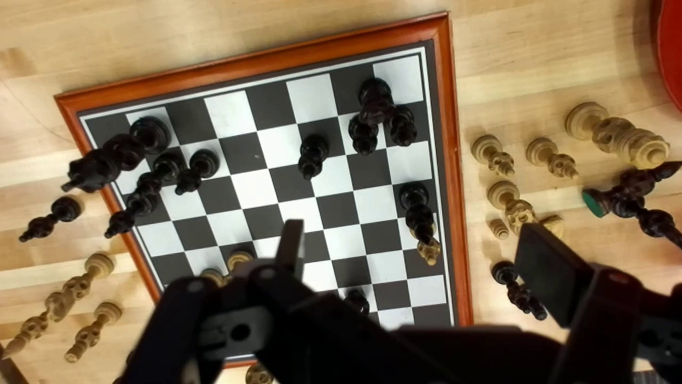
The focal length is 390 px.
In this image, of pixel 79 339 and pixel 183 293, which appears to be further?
pixel 79 339

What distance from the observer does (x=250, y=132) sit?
0.375 meters

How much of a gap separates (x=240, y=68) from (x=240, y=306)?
0.953 feet

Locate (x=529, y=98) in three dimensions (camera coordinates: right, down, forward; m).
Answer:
(0.178, -0.089, 0.370)

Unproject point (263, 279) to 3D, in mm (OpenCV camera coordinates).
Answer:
(-22, 24, 110)

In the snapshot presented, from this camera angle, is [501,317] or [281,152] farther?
[501,317]

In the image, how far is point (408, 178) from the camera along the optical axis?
38.7 cm

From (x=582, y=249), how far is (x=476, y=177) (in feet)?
0.506

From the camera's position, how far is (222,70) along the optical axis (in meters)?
0.355

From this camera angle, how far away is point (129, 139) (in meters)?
0.326

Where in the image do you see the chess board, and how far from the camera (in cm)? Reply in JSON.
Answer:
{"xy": [456, 228], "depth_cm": 41.5}

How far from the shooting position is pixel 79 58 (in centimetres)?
36.7

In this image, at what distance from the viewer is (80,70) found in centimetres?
37.2

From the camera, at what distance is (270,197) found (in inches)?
15.88

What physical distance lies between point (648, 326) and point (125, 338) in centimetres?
57.4

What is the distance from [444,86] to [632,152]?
0.502 ft

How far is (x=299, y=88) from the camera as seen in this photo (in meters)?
0.355

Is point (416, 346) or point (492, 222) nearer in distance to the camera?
point (416, 346)
